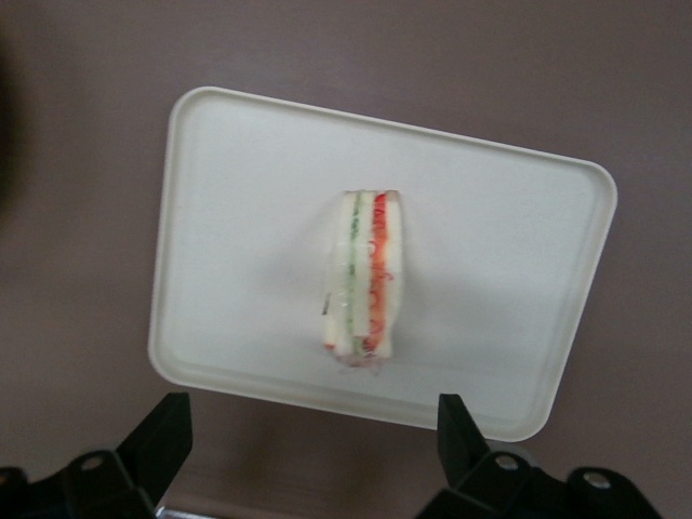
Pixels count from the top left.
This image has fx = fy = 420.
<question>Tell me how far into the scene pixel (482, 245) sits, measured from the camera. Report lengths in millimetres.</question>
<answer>around 370 millimetres</answer>
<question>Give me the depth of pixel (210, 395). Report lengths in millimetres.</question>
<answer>around 403 millimetres</answer>
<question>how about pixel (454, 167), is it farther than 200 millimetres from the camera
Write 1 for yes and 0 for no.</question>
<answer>1</answer>
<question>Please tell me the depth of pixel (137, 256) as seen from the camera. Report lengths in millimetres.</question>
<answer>around 377 millimetres</answer>
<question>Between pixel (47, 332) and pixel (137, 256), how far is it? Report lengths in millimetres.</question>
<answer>around 119 millimetres</answer>
